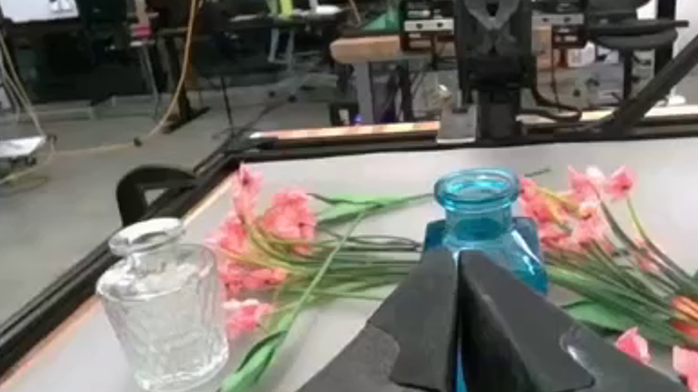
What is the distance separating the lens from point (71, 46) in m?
5.156

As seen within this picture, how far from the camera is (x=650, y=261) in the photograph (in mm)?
411

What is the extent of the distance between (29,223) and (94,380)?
3297 mm

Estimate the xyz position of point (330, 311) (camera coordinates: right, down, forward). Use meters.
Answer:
(-0.013, 0.087, 0.450)

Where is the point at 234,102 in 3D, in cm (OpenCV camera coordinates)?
(-96.0, -80.1, 505.6)

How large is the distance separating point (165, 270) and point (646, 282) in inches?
12.60

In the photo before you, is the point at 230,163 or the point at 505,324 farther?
the point at 230,163

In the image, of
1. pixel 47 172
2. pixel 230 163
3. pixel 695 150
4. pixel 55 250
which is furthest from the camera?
pixel 47 172

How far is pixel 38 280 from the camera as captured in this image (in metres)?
2.628

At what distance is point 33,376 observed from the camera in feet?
1.406

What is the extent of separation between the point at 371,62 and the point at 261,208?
155.8cm

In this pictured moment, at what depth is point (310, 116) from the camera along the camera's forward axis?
14.448 ft

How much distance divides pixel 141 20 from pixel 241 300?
4115 mm

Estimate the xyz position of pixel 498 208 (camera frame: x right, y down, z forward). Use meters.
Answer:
(0.077, 0.006, 0.296)

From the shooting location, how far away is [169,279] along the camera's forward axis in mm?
365

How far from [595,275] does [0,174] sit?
14.417 feet

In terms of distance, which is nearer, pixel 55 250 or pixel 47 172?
pixel 55 250

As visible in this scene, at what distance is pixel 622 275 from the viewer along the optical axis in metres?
0.379

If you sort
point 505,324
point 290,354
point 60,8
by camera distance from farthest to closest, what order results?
point 60,8 → point 290,354 → point 505,324

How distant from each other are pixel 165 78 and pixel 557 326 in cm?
536.1

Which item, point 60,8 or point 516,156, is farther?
point 60,8

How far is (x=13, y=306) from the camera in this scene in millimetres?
2446

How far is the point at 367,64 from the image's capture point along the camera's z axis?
2.114 m
